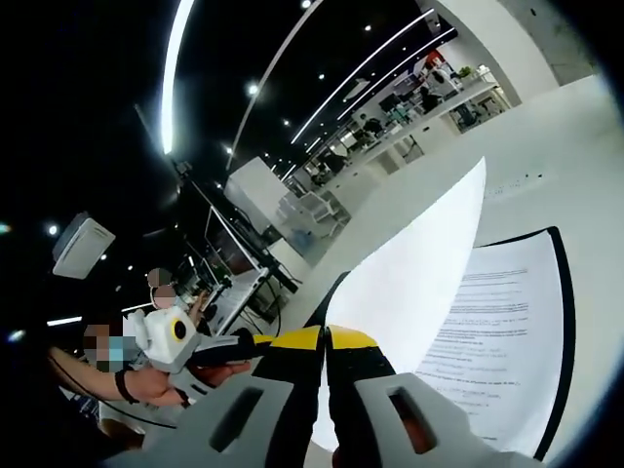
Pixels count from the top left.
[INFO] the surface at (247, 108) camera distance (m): 2.9
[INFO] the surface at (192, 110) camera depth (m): 2.2
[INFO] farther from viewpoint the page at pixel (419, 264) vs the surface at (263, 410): page at pixel (419, 264)
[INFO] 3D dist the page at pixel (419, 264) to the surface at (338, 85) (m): 5.4
